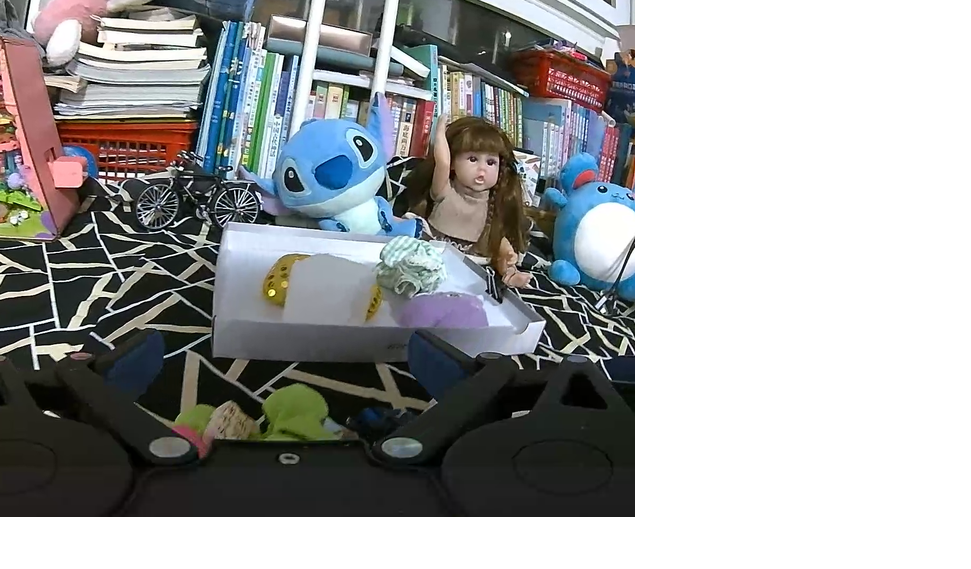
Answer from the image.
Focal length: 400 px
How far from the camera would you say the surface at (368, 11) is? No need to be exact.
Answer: 76 cm
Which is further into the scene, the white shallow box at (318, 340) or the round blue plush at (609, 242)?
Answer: The round blue plush
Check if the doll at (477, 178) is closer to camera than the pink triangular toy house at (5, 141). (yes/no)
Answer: No
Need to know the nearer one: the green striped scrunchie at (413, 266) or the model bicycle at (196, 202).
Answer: The green striped scrunchie
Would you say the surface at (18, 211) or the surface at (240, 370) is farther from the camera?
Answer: The surface at (18, 211)
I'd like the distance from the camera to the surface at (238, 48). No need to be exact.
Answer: 49 cm
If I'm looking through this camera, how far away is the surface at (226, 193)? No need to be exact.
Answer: 53 cm
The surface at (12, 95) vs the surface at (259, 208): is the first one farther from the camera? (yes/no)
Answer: No
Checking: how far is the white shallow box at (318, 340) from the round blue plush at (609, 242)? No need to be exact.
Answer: 53 cm
